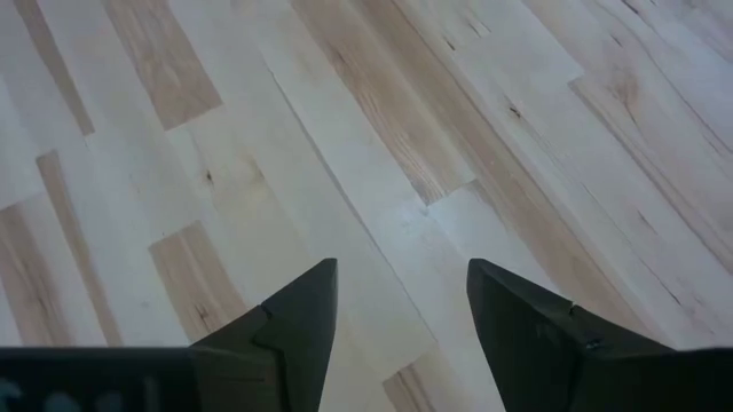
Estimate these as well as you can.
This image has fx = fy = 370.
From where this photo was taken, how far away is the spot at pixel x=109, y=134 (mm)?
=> 269 millimeters
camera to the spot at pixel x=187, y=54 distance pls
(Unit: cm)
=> 29.1 centimeters
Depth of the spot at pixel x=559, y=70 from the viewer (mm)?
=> 298 millimeters
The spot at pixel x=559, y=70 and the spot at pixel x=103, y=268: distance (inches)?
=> 14.4 inches
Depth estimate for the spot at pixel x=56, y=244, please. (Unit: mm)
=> 245 millimeters
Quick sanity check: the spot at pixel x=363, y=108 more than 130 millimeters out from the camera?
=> Yes
